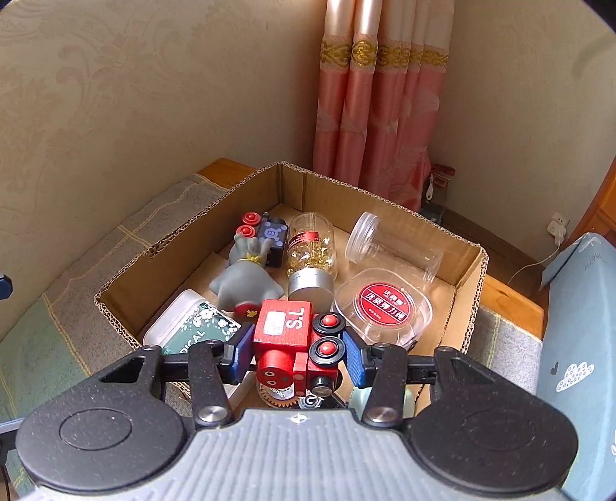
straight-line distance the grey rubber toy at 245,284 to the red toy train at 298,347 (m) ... 0.11
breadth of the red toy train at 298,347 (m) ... 0.04
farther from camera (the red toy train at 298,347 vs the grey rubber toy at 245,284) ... grey rubber toy
